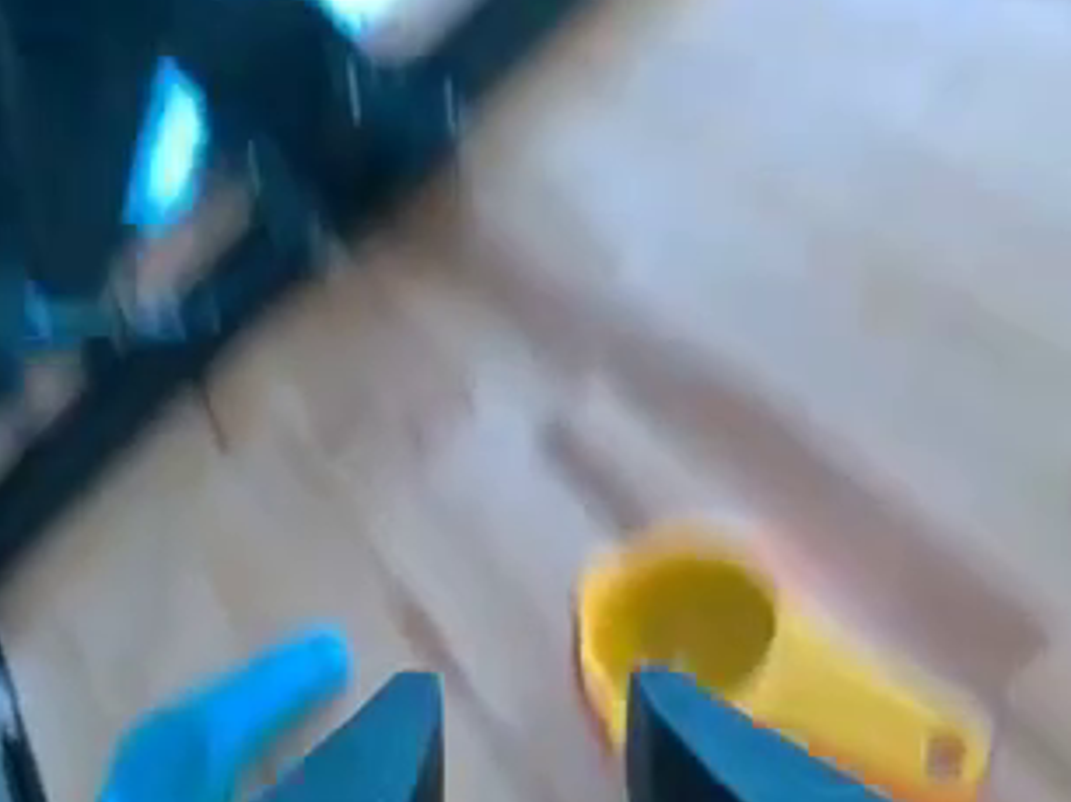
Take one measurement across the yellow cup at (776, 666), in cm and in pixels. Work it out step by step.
Physical size ~ 14.1 cm
Endpoints: (575, 621), (981, 713)
Apparent size = sqrt((981 - 575)**2 + (713 - 621)**2) = 416 px
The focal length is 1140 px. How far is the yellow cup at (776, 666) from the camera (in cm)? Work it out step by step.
Distance = focal length * physical size / apparent size = 1140 * 14.1 / 416 = 38.6 cm
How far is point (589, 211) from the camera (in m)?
0.59
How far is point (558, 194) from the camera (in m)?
0.61
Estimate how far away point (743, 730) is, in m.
0.09
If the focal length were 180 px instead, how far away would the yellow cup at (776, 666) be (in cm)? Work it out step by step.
Distance = focal length * physical size / apparent size = 180 * 14.1 / 416 = 6.1 cm
